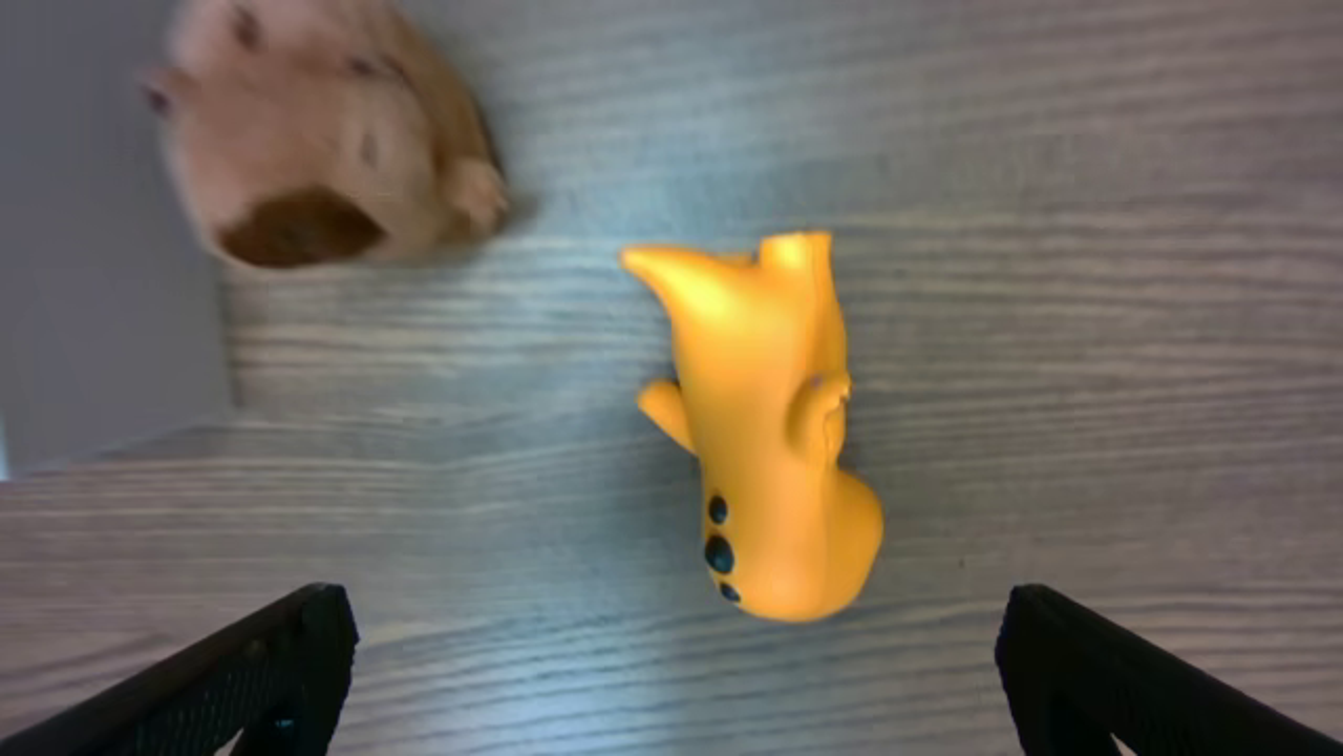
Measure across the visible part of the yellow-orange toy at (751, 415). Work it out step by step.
Physical size ≈ 12.5 cm
Edges: (722, 259), (790, 620)
Size in the image = √((790 − 722)² + (620 − 259)²) = 367 px
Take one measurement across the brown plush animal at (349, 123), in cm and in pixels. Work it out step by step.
Physical size ≈ 9.6 cm
Edges: (167, 141), (476, 111)
Size in the image = √((476 − 167)² + (141 − 111)²) = 310 px
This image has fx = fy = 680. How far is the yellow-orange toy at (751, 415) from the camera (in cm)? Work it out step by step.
Depth = focal length × physical size ÷ size in the image = 680 × 12.5 ÷ 367 = 23.2 cm
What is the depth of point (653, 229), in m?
0.277
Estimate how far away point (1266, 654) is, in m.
0.292
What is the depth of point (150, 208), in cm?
24.3
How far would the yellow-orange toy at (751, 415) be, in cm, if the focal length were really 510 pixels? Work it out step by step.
Depth = focal length × physical size ÷ size in the image = 510 × 12.5 ÷ 367 = 17.4 cm
